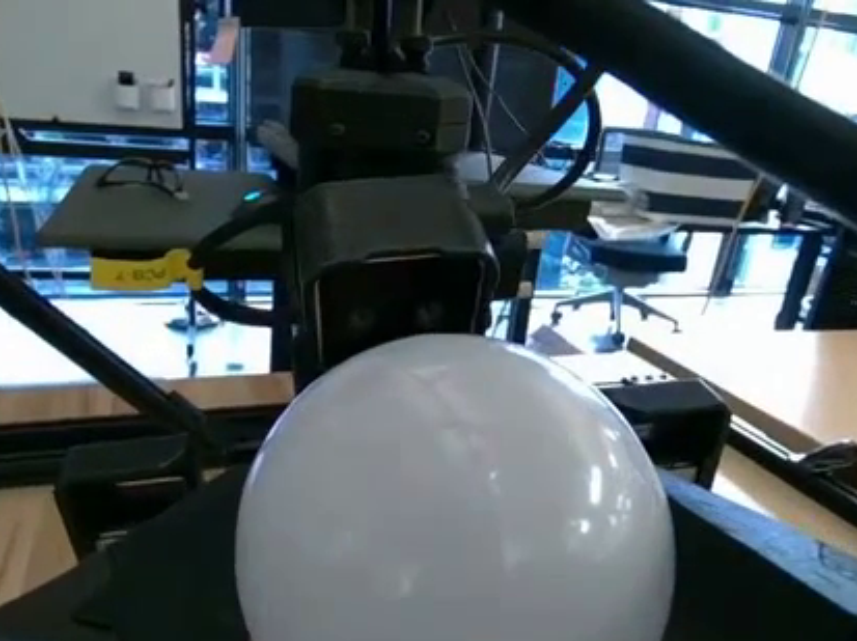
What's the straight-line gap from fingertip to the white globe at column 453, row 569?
3.7 centimetres
